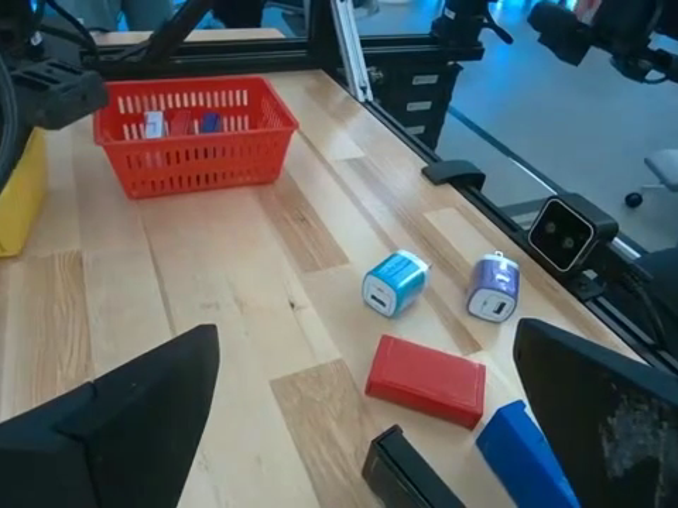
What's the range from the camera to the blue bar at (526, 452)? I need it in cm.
20.8 centimetres
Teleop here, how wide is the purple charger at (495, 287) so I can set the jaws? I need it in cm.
2.9 centimetres
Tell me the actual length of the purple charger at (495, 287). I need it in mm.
45 millimetres
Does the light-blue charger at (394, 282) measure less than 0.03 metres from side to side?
no
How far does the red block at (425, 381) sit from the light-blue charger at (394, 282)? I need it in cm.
6.6 centimetres
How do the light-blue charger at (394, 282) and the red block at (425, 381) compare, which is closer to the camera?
the red block
